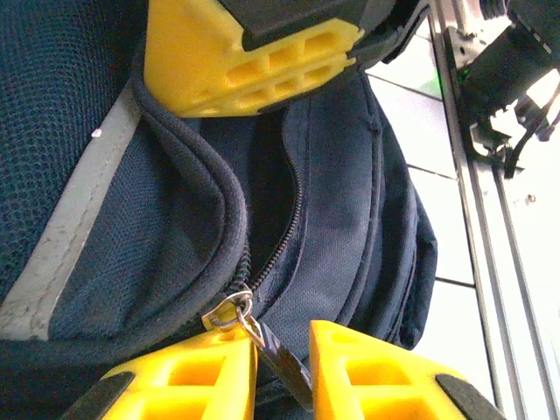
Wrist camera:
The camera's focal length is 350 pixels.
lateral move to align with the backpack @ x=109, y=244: 0.04 m left
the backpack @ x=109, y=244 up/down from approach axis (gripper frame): 0.03 m up
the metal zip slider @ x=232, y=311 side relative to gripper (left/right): Left
